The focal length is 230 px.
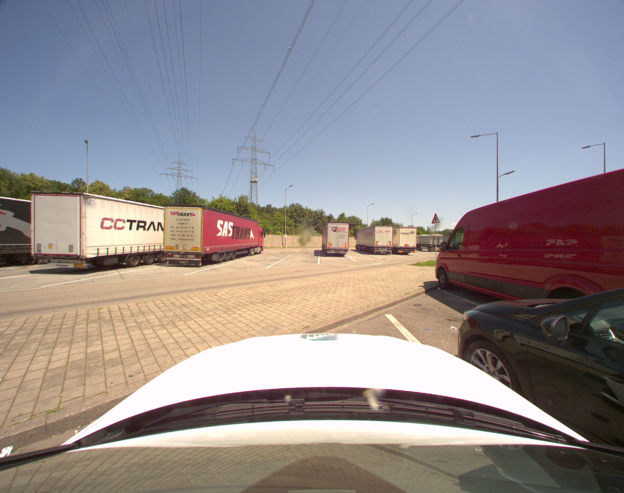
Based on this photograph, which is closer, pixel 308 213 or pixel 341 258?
pixel 341 258

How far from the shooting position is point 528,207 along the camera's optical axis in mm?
4562

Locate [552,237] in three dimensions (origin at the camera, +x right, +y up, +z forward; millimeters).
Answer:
(4040, 132, 3988)

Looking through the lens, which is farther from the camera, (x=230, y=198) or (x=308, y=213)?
(x=308, y=213)

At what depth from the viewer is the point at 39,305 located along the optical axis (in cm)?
591

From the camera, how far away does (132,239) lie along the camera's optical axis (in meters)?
14.4

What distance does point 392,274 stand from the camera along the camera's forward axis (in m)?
10.8

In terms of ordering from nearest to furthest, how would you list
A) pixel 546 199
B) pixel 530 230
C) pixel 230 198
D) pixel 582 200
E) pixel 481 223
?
pixel 582 200, pixel 546 199, pixel 530 230, pixel 481 223, pixel 230 198

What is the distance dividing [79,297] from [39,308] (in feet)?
4.65

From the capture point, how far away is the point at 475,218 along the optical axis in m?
6.32

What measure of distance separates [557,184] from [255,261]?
18.8 m

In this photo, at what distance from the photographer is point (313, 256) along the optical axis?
27073 mm

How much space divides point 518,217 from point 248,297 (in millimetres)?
6433

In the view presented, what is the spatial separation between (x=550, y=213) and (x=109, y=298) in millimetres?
10524

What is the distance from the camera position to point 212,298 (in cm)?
612

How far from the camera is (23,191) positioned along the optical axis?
240ft

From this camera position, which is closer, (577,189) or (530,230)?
(577,189)

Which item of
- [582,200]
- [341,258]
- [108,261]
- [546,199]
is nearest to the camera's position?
[582,200]

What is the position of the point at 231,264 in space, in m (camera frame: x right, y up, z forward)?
(-6.31, -1.42, 17.47)

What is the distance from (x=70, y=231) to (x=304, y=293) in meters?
12.6

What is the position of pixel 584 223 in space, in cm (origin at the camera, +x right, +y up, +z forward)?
(402, 32, 350)

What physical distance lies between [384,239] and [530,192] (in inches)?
1096

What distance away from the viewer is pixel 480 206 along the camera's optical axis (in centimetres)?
616
